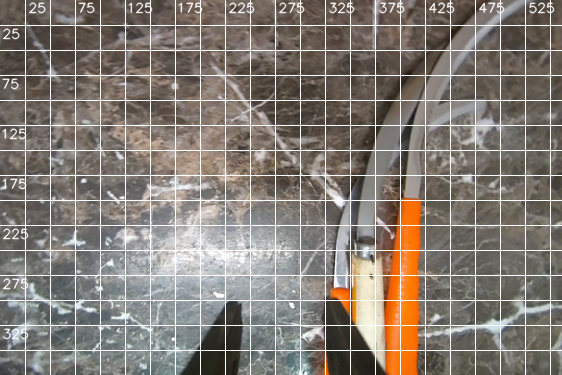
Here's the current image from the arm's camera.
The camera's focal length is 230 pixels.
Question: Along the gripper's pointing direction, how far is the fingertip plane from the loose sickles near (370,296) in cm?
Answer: I'd say 5.1 cm.

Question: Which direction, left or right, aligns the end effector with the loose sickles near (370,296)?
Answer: Right!

